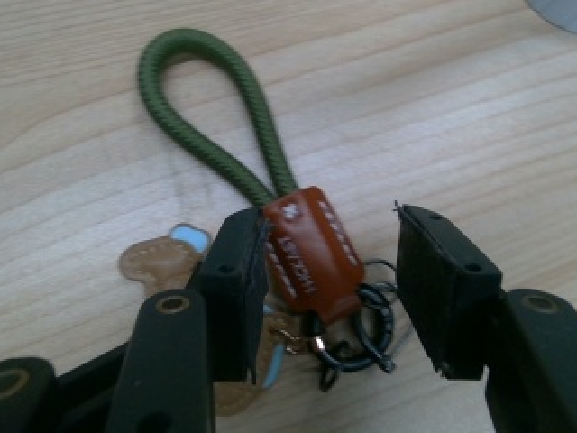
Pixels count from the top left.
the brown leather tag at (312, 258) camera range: 11 centimetres.
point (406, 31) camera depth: 14 centimetres.
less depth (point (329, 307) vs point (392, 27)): Point (329, 307).
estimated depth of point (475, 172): 13 centimetres.
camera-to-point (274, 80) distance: 13 centimetres.
